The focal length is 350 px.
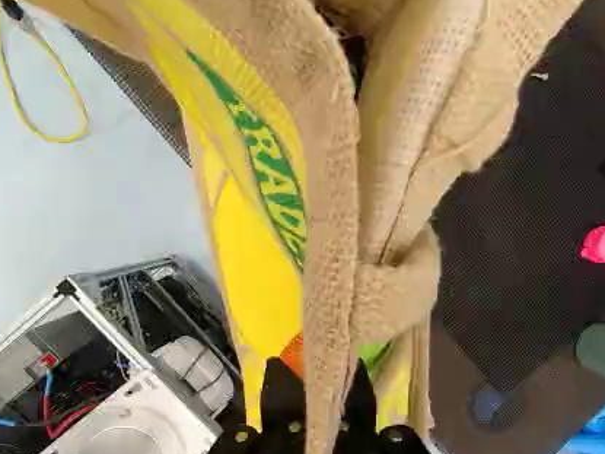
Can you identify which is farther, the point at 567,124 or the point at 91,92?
the point at 91,92

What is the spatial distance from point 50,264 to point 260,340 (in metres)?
1.09

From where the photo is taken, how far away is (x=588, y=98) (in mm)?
491

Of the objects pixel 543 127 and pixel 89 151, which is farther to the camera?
pixel 89 151

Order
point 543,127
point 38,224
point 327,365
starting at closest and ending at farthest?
point 327,365, point 543,127, point 38,224

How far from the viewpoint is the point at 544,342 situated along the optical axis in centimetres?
49.0

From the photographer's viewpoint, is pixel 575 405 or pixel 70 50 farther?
pixel 70 50

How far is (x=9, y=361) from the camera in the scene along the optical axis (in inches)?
23.61

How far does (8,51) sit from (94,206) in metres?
0.46

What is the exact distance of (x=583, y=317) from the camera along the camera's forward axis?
48.9 centimetres

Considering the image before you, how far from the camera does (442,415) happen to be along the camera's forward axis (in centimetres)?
47.9

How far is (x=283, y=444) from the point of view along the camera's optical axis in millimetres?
111

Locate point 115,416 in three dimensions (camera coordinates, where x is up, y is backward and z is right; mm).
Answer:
(-296, -513, -293)

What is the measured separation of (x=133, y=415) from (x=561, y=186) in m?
0.72

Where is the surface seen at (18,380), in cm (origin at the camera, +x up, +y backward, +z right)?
(-27.8, -61.1, -51.9)

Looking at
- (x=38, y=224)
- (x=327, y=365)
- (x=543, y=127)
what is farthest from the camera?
(x=38, y=224)

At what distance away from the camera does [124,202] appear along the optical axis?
3.546ft

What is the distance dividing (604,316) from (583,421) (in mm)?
175

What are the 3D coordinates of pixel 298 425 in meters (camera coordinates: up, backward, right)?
(-0.071, -0.115, -0.002)

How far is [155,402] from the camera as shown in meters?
0.50

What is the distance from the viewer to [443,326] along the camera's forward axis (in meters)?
0.49

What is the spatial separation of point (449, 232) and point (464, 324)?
0.454 feet

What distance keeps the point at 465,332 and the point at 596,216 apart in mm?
249
